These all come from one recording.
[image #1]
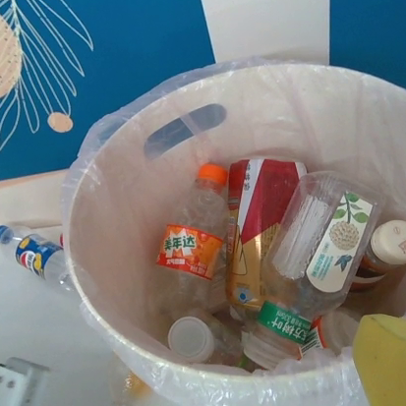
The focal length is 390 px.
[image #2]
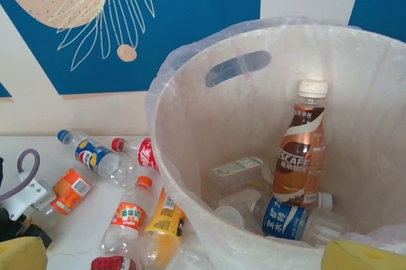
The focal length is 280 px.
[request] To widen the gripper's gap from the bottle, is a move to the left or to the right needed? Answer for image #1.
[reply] Left.
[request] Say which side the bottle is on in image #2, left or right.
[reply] Right.
